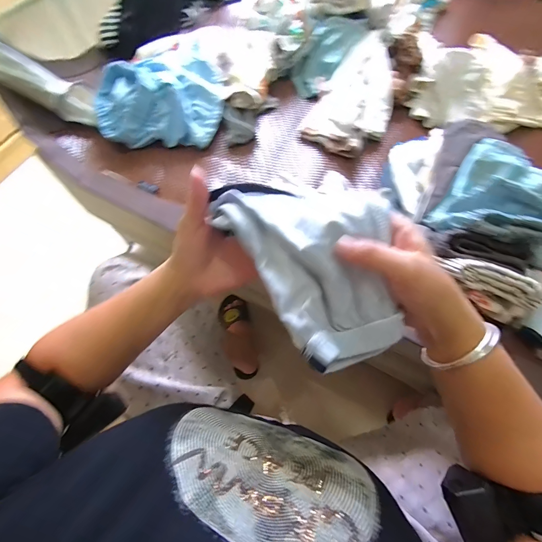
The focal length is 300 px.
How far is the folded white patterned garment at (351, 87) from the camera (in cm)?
59.9
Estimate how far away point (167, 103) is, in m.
0.53
